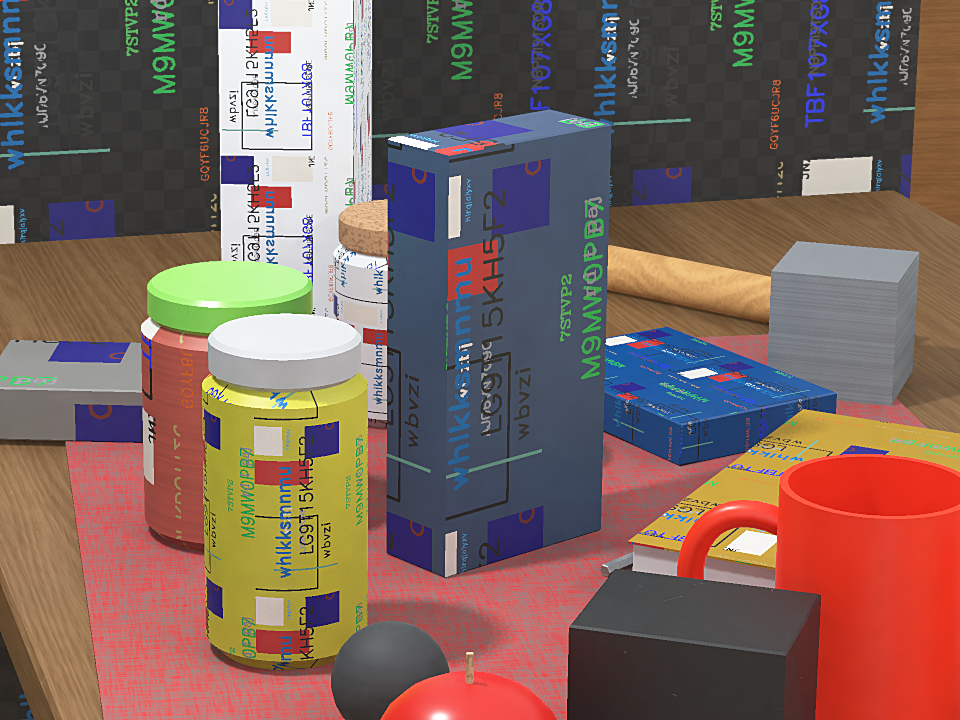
**Question:** Distance of the box seen at [496, 338] from the lens?
A) 1.21 m
B) 0.82 m
**Answer:** A

**Question:** Looking at this photo, is the spot at pixel [411, 128] or the mug seen at [865, 578] farther from where the picture was taken?
A) the mug seen at [865, 578]
B) the spot at pixel [411, 128]
**Answer:** B

**Question:** what depth is the cube seen at [845, 319] at
A) 1.45 m
B) 3.13 m
C) 6.77 m
**Answer:** A

